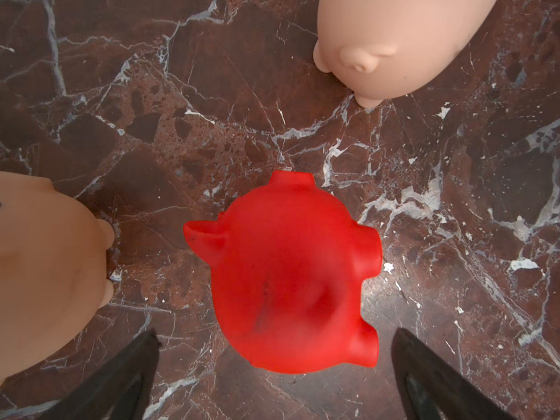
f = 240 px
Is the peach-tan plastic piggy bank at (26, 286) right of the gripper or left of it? Left.
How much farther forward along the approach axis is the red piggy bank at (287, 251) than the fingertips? 3.3 cm.
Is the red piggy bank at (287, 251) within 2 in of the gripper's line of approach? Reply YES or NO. YES.
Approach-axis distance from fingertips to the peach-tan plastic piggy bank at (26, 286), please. 3.5 cm.
